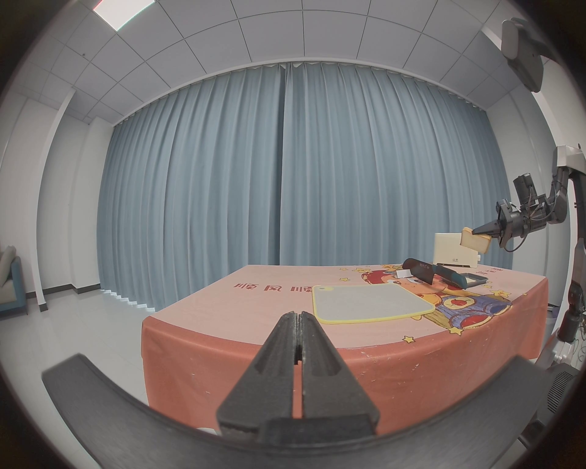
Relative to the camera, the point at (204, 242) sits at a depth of 1.29 meters.
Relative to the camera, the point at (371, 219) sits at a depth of 1.20 meters.
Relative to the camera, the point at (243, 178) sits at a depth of 1.29 meters.
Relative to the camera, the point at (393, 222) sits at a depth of 1.19 meters.
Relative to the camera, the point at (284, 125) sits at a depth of 1.25 meters.
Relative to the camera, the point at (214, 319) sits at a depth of 0.25 meters.
